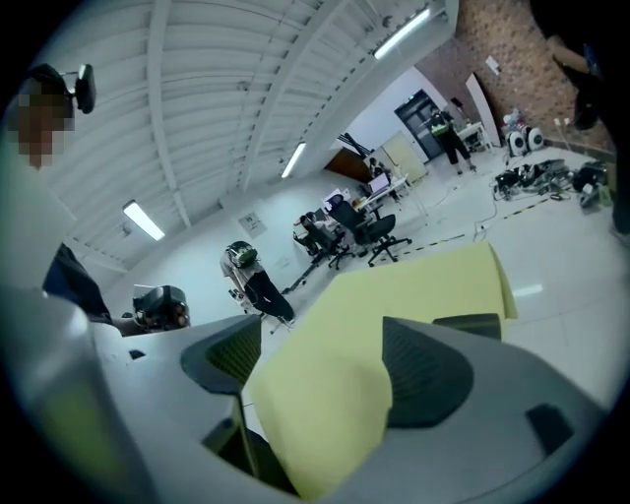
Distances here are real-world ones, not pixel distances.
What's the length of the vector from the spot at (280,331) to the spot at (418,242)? Straight line: 2.51 m.
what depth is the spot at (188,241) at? Somewhere near 2.80 m.
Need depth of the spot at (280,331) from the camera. The depth is 2.29 m.
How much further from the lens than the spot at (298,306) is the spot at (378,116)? About 2.89 m.
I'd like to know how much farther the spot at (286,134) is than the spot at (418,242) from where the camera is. 1.05 m more distance.
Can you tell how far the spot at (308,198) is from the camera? It's 4.89 m away.
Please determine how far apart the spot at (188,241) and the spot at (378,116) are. That's roughly 9.21 m.
